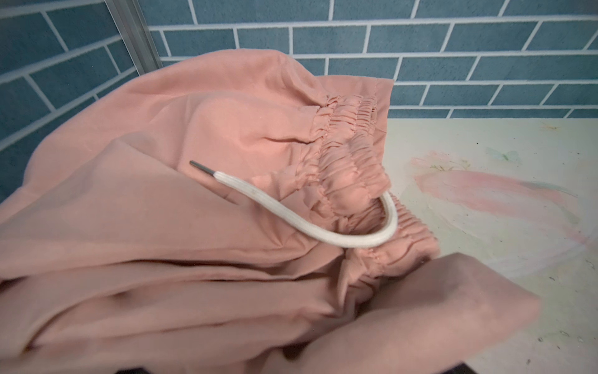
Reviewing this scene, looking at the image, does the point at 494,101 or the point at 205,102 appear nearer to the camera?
the point at 205,102

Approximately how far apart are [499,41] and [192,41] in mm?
498

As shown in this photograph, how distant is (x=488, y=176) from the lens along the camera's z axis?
284mm

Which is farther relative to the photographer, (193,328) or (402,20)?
(402,20)

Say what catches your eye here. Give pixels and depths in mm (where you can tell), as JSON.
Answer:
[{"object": "white drawstring", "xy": [307, 227]}, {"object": "pink shorts", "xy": [194, 227]}, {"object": "counter", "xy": [485, 146], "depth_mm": 331}, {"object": "gathered waistband", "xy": [349, 155]}]

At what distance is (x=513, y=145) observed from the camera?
0.331m

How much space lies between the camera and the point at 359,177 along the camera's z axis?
0.381 ft

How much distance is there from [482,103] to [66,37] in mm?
658

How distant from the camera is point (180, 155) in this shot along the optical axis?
0.510ft

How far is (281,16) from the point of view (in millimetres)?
327

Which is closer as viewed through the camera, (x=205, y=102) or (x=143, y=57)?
(x=205, y=102)

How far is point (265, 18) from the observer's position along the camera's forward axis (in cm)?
32.9

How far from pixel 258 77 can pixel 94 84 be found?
0.268 metres

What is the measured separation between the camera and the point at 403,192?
0.866 feet

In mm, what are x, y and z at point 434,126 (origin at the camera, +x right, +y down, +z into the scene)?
(257, -126, 374)

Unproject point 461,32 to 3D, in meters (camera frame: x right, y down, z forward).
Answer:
(0.264, -0.247, 0.327)

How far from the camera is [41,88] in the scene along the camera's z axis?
24.7 centimetres

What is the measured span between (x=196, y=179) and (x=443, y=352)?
15.0cm
